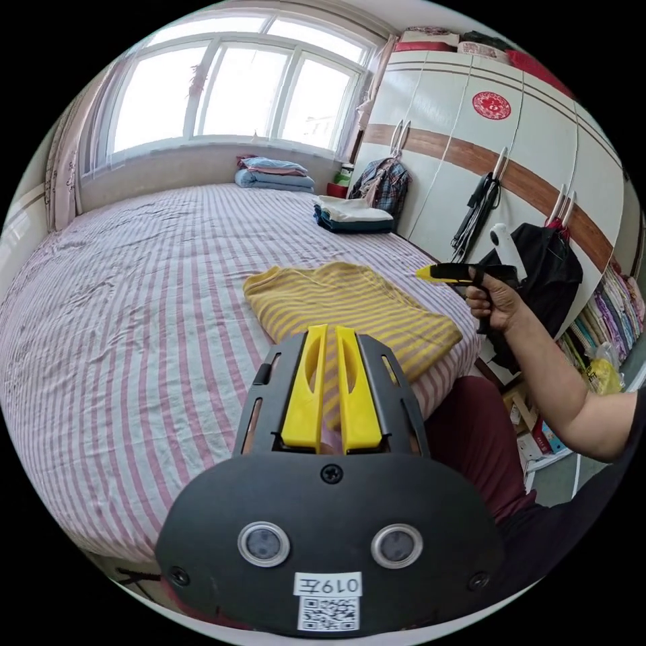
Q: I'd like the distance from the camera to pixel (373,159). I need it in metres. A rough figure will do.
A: ~1.57 m.
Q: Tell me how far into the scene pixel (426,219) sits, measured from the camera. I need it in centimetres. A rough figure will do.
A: ~140 cm.
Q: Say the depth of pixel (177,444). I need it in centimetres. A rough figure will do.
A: ~17 cm.
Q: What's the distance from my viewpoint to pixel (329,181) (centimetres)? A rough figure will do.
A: ~204 cm.
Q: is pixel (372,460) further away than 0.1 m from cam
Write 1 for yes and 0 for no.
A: 0
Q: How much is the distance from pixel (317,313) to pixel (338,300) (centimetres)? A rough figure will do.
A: ~8 cm.
